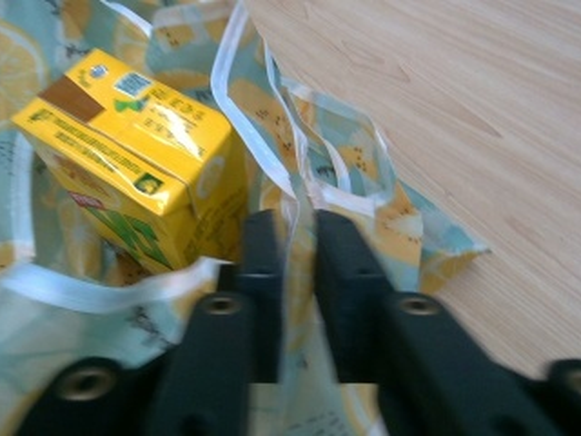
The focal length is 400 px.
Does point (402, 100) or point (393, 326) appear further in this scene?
point (402, 100)

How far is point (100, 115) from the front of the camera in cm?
11.7

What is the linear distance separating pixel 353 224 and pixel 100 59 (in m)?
0.101

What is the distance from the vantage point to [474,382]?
0.053 meters

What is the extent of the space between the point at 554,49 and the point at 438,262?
0.226 m

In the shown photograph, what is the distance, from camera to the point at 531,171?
255 mm

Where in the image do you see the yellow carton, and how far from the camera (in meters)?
(135, 153), 0.111 meters

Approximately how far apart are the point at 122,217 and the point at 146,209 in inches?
1.12

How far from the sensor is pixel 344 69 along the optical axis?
0.290m

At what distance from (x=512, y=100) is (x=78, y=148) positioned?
0.928 feet

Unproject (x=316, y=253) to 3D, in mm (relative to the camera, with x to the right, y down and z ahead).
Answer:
(6, 8, 95)

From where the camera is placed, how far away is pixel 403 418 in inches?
2.51

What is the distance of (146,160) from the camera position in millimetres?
111

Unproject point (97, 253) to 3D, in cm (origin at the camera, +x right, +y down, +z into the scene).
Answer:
(-9.8, 1.8, 19.3)

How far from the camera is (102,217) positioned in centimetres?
14.8

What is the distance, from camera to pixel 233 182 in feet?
0.415

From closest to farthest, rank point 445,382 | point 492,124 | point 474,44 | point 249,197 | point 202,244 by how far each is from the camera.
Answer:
point 445,382, point 202,244, point 249,197, point 492,124, point 474,44

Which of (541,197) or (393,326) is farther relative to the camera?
(541,197)
